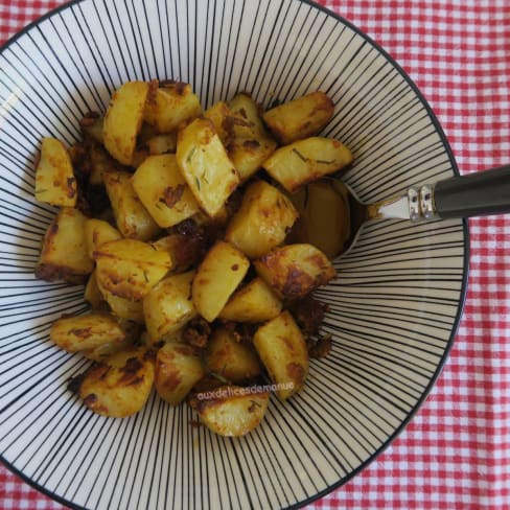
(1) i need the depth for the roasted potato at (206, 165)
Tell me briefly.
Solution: Relative to the camera, the roasted potato at (206, 165) sits at a depth of 364 millimetres.
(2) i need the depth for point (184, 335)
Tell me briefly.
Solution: Relative to the camera, point (184, 335) sits at a depth of 385 millimetres.
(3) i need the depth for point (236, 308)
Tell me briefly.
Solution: Relative to the camera, point (236, 308) sits at a depth of 373 millimetres.
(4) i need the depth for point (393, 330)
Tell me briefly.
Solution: Relative to the camera, point (393, 330) sits at a depth of 366 millimetres.
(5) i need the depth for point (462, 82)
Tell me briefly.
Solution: Relative to the camera, point (462, 82) sits at a depth of 436 millimetres.
